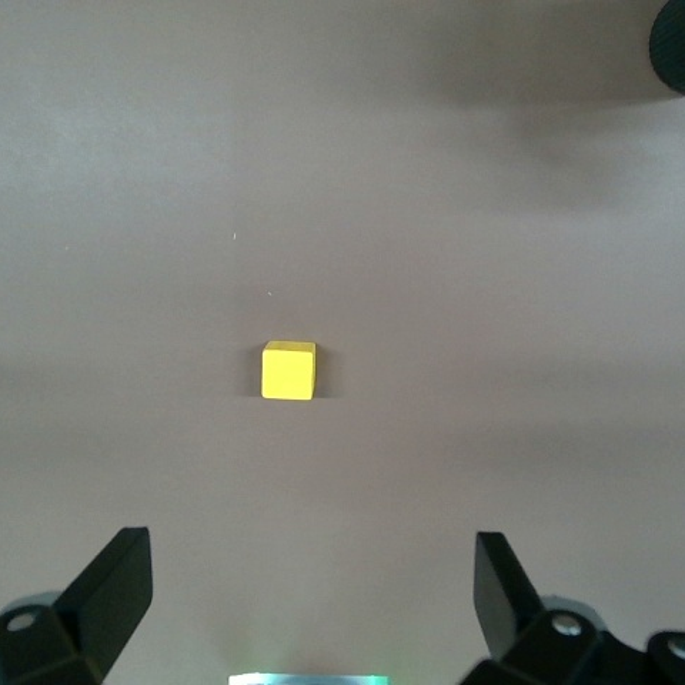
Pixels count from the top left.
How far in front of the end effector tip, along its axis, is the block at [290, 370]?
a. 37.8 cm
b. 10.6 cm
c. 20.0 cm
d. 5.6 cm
a. 37.8 cm
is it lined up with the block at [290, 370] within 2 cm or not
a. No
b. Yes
a. No
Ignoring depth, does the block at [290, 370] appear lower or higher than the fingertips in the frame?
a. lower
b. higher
b. higher
